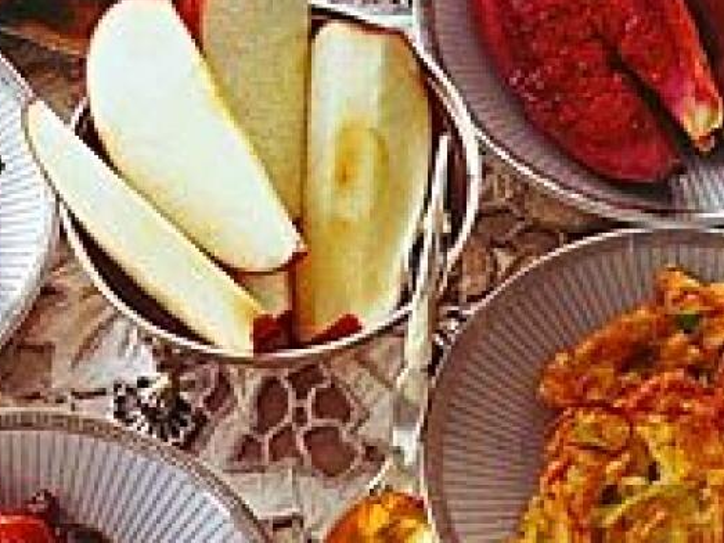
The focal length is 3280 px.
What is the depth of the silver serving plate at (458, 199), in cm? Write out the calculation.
Opposite edges: (59, 204), (478, 204)
Real span ≈ 8.4 cm
Span in pixels = 478 - 59 = 419 px
Distance from the camera = focal length × real span / span in pixels = 3280 × 8.4 / 419 = 65.8 cm
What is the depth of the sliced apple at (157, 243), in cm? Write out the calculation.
Opposite edges: (26, 132), (255, 347)
Real span ≈ 6.2 cm
Span in pixels = √((255 - 26)² + (347 - 132)²) = 314 px
Distance from the camera = focal length × real span / span in pixels = 3280 × 6.2 / 314 = 64.8 cm
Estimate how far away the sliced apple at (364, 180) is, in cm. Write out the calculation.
Opposite edges: (338, 19), (316, 337)
Real span ≈ 6.5 cm
Span in pixels = √((338 - 316)² + (337 - 19)²) = 319 px
Distance from the camera = focal length × real span / span in pixels = 3280 × 6.5 / 319 = 66.8 cm
